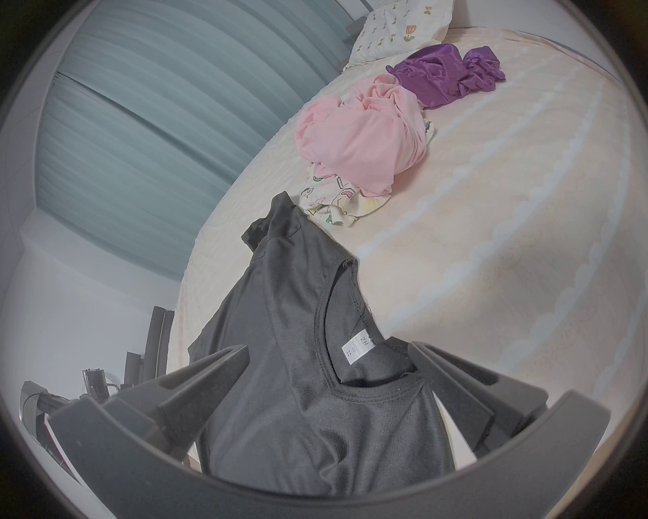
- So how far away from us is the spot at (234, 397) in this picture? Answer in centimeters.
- 23.0 cm
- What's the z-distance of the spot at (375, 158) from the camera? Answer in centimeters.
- 15.3 cm
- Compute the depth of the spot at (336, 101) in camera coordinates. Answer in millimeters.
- 214 mm
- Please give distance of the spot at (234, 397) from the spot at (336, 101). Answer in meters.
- 0.509 m
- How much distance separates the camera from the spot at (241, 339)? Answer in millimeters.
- 273 mm
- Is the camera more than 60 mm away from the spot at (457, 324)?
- yes
